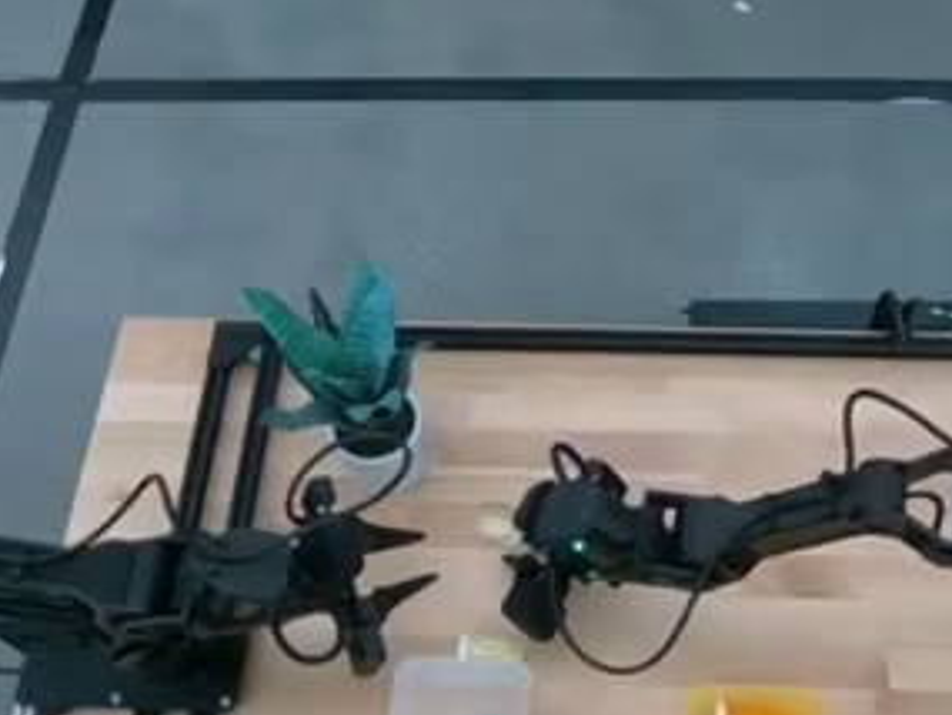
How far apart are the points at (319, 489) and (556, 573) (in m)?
0.23
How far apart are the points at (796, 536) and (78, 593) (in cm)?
57.0
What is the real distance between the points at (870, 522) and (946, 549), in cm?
5.8
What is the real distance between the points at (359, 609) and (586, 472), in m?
0.26
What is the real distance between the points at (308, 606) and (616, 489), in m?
0.32
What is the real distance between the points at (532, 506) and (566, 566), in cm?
7.7
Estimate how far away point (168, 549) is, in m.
0.88
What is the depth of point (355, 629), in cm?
91.8
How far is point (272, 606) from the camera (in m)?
0.90
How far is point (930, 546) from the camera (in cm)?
77.7
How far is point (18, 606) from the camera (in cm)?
87.4
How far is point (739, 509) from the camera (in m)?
0.89
